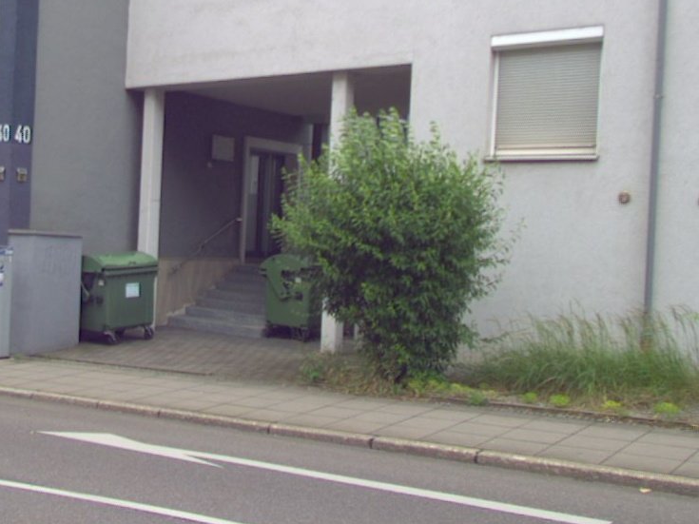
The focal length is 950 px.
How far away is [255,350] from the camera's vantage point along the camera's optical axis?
15090 mm

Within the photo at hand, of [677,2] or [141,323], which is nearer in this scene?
[677,2]

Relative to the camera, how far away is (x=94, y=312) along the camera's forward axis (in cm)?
1486

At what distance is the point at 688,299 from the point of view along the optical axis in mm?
12090

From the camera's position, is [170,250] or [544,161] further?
[170,250]

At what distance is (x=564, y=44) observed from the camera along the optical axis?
42.4 ft

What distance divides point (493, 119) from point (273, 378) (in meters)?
4.48

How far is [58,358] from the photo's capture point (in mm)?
13936

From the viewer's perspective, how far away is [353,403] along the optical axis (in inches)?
416

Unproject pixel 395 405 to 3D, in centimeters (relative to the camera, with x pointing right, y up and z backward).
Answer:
(44, -149, -1047)

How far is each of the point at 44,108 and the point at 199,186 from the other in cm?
433

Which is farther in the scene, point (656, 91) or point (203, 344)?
point (203, 344)

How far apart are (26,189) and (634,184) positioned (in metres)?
8.70

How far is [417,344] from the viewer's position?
1118 centimetres

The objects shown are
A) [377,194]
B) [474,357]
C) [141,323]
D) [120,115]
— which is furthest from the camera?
[120,115]

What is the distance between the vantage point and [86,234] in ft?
52.1

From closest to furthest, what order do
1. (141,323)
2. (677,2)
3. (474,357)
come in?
(677,2)
(474,357)
(141,323)

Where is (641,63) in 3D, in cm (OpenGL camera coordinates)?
(341, 233, -1233)

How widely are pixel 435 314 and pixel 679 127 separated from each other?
12.3ft

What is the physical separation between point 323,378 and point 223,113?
28.8 ft

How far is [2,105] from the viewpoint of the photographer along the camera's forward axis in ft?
46.7

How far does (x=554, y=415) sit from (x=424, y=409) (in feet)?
4.07

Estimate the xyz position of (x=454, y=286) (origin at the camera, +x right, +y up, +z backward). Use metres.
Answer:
(1.09, -0.26, -10.94)
